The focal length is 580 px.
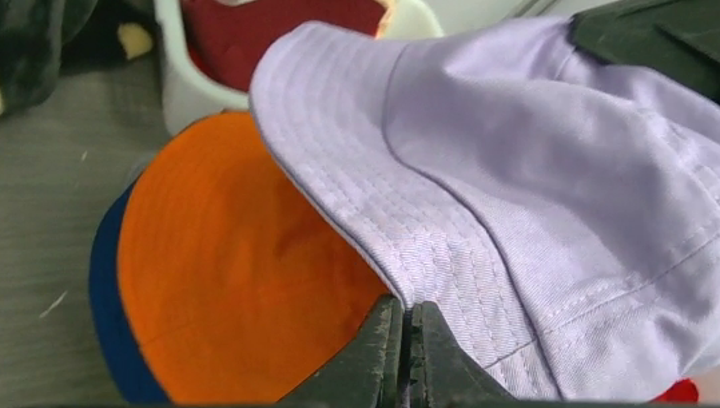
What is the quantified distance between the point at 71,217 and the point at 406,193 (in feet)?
1.092

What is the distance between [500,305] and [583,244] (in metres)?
0.040

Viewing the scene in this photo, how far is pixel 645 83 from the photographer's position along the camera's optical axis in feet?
0.732

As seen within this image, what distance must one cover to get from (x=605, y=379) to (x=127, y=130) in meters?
0.438

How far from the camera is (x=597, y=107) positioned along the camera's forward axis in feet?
0.610

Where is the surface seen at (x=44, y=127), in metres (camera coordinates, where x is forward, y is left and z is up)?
(0.449, 0.230, 0.055)

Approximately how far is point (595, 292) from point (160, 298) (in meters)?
0.193

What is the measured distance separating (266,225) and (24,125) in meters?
0.268

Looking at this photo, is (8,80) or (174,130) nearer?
(8,80)

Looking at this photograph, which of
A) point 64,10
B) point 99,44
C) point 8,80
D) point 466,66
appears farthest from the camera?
point 99,44

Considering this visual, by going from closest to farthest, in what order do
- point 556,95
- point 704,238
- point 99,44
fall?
1. point 704,238
2. point 556,95
3. point 99,44

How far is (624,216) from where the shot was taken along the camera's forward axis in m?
0.177

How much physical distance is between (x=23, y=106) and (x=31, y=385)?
0.185 meters

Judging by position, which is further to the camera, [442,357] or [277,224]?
[277,224]

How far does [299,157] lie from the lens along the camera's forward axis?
0.569 feet

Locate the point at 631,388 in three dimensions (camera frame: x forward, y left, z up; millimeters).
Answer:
(159, -80, -54)

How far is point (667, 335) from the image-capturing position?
0.539 ft

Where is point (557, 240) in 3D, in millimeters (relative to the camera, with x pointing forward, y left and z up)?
(176, -62, -11)

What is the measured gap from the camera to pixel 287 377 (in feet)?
0.814

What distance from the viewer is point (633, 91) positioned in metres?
0.222

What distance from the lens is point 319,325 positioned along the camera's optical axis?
25.1 centimetres

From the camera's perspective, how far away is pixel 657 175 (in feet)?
0.567

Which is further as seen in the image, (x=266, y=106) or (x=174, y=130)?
(x=174, y=130)
